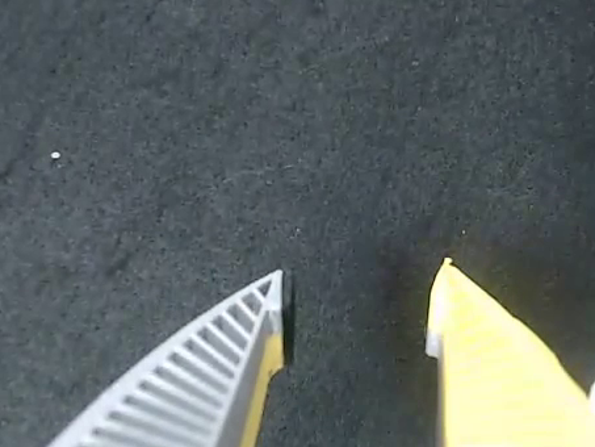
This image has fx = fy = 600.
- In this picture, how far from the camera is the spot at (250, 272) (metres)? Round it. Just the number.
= 0.16
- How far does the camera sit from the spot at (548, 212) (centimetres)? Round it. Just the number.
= 16
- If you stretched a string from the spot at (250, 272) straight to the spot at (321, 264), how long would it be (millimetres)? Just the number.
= 19
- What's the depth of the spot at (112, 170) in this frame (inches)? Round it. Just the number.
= 7
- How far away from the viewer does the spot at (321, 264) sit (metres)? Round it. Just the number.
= 0.16
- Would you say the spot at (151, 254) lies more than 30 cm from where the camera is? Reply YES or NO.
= NO.
